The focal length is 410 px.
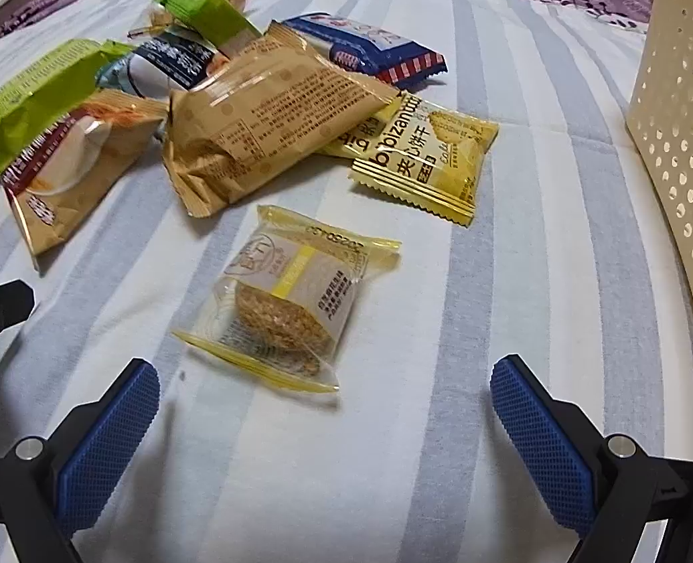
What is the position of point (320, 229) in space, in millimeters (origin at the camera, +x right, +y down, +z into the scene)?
(-9, -19, 149)

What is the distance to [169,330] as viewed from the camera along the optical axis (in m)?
0.142

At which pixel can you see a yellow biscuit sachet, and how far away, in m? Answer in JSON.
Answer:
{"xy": [426, 163], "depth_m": 0.165}

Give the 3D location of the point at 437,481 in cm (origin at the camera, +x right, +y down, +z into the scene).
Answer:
(2.8, 6.1, 11.2)

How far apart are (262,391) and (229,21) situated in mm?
205

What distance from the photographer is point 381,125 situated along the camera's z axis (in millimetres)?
174

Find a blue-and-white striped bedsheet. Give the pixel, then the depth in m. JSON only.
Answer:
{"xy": [393, 471], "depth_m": 0.114}

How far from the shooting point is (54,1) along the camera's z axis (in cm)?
61.1

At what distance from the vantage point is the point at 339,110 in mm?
164

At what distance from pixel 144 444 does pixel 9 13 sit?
1028 mm

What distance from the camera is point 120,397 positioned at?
87 millimetres

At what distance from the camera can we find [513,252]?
15.4 centimetres

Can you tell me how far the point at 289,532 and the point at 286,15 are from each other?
14.03 inches

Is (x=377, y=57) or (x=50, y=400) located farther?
(x=377, y=57)

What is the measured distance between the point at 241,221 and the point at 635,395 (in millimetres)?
172

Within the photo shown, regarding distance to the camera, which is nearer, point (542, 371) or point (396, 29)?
point (542, 371)

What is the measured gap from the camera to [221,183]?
163mm

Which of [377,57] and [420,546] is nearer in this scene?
[420,546]

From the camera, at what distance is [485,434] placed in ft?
0.389
